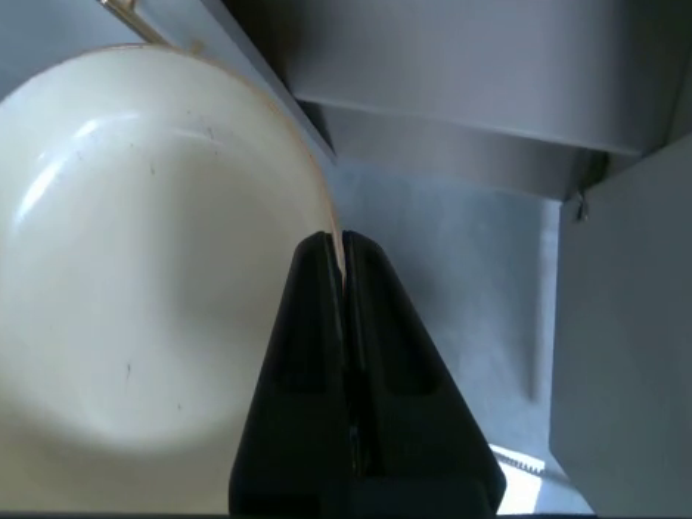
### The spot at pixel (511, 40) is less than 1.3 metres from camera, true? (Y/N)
Y

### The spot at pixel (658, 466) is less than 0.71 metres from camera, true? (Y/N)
Y

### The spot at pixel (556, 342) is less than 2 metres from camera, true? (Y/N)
Y

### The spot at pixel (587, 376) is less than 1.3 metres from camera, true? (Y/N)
Y

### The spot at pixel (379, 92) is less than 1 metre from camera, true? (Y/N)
Y

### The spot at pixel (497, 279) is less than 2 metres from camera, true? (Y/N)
Y

